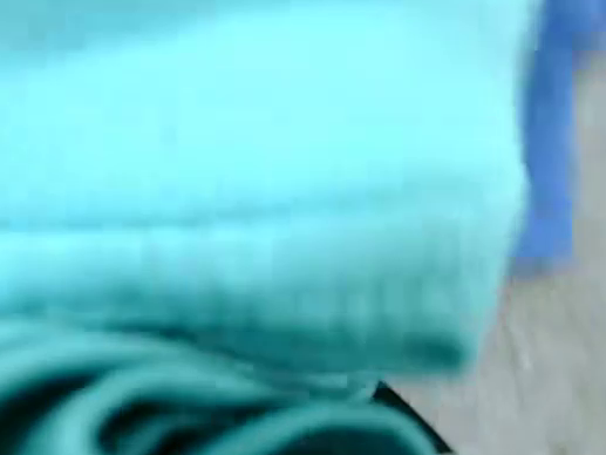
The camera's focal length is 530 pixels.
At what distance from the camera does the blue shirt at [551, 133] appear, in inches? ~5.8 in.
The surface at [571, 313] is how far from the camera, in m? ~0.142 m.
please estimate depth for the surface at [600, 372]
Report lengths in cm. ~14.4 cm.
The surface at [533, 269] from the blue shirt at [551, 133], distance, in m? ~0.038 m.
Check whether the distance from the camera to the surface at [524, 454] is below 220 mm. Yes.
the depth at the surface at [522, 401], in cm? ~14.3 cm.
